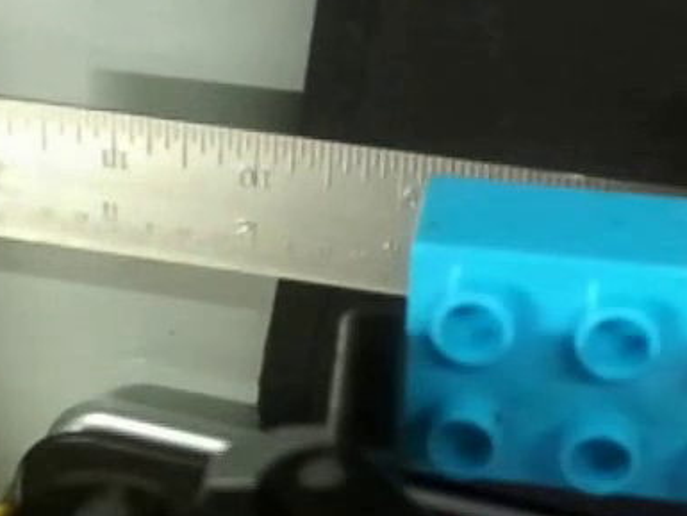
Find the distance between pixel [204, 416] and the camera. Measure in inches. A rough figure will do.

Somewhere near 10 in.

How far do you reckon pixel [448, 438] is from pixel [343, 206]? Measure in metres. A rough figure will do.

Straight line: 0.07 m.

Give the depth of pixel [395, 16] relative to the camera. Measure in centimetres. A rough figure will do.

22 cm or so.

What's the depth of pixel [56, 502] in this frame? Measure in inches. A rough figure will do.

It's 4 in away.

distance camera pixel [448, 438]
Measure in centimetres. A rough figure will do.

The depth is 15 cm.

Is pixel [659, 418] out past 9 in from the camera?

no

